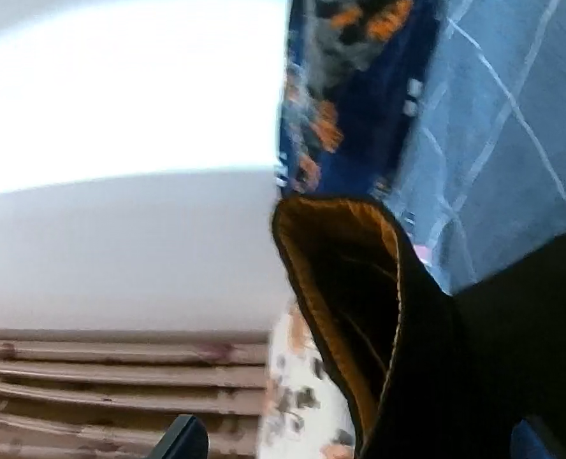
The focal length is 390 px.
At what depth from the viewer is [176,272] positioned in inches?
42.92

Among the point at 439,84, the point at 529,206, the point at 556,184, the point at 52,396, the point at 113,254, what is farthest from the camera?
the point at 52,396

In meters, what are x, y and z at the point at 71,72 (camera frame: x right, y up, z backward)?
(-0.402, 0.308, -0.615)

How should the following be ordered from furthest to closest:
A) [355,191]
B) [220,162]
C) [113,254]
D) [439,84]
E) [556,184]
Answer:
1. [113,254]
2. [220,162]
3. [355,191]
4. [439,84]
5. [556,184]

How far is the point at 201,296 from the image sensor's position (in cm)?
118.4

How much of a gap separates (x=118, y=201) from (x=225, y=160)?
292 millimetres

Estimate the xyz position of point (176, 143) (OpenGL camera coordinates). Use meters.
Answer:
(-0.216, 0.177, -0.761)

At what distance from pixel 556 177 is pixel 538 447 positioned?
172mm

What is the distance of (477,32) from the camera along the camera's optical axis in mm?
282

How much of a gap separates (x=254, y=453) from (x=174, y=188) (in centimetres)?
83.9

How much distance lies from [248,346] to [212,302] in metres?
0.237

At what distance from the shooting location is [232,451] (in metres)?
1.106

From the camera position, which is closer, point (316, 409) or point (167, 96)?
point (167, 96)

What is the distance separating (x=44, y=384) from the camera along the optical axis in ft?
3.969

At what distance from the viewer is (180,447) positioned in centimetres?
8.8

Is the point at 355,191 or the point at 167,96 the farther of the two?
the point at 167,96

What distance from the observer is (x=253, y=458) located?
1.137 m

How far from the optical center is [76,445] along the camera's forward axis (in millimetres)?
1123

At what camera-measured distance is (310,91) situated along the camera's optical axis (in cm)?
52.6

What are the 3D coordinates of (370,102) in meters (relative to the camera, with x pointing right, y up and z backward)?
(0.097, 0.155, -0.449)

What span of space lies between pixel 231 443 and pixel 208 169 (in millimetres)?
858

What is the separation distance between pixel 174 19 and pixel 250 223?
0.512 meters

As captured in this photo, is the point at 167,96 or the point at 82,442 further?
the point at 82,442
